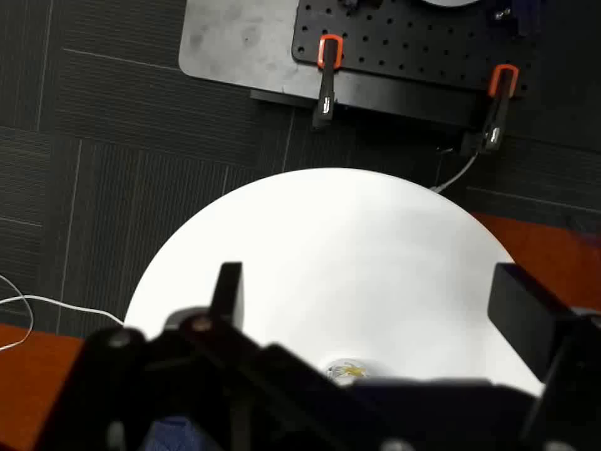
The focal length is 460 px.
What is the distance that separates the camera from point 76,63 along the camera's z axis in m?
1.286

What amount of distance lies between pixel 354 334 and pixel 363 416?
0.577 meters

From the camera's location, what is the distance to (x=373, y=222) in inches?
24.38

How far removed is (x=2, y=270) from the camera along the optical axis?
1367 millimetres

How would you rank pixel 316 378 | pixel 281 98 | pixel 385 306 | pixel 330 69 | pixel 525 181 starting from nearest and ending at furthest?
pixel 316 378 < pixel 330 69 < pixel 385 306 < pixel 281 98 < pixel 525 181

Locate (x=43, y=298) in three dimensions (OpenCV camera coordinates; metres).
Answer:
(-0.789, 0.224, 1.376)

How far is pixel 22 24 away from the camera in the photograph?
127.2cm

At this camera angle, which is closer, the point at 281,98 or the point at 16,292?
the point at 281,98

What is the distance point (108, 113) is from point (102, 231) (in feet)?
1.139

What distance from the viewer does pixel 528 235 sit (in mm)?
1341

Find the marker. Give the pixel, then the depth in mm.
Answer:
(354, 371), 589 mm

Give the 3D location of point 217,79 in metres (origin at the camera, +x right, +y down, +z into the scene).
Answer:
(-0.107, -0.188, 0.589)

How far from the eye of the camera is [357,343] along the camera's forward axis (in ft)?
2.096

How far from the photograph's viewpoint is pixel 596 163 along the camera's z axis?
1317 millimetres

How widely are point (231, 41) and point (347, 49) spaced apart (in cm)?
14.6

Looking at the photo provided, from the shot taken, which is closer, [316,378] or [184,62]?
[316,378]

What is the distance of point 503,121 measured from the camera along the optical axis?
574mm

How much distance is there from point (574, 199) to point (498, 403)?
4.727 ft
